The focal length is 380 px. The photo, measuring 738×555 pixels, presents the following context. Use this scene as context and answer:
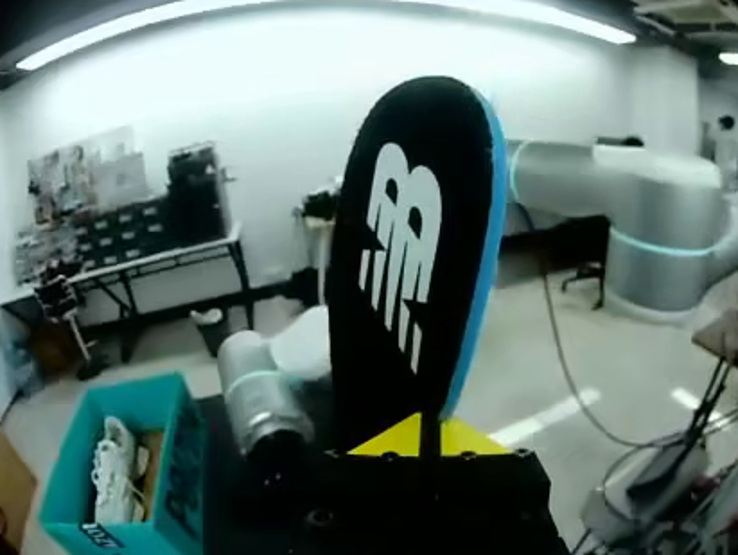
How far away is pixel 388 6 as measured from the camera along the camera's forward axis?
105.90 inches

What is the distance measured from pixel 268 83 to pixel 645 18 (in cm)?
345.1

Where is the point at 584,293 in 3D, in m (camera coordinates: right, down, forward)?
(1.692, 0.136, 2.654)

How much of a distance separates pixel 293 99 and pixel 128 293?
84.59 inches

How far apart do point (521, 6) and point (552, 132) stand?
139.5 cm

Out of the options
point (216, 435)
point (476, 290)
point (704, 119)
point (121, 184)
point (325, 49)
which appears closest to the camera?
point (476, 290)

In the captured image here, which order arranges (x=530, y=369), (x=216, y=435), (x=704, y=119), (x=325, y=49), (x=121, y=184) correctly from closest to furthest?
1. (x=216, y=435)
2. (x=530, y=369)
3. (x=121, y=184)
4. (x=325, y=49)
5. (x=704, y=119)

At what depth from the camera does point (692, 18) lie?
1.905 m

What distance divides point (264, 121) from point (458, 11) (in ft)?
6.674

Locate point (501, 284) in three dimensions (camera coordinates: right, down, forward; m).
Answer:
(1.095, 0.062, 3.005)

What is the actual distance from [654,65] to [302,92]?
4146 mm

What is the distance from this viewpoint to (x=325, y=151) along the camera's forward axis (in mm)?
2941

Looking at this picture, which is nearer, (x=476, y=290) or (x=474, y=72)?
(x=476, y=290)

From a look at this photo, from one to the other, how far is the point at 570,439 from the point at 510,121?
2922 mm

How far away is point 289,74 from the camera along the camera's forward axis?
268.7 centimetres

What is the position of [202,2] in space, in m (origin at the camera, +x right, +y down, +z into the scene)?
(-1.266, -1.858, 1.943)

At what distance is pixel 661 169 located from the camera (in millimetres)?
257

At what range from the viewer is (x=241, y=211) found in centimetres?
291.5

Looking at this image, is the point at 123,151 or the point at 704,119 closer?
the point at 123,151

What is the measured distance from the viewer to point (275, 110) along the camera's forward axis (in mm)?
2743

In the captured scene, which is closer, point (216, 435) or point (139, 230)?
point (216, 435)

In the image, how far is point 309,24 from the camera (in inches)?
102.23

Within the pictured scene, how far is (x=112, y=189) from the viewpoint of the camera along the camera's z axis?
227.9 centimetres
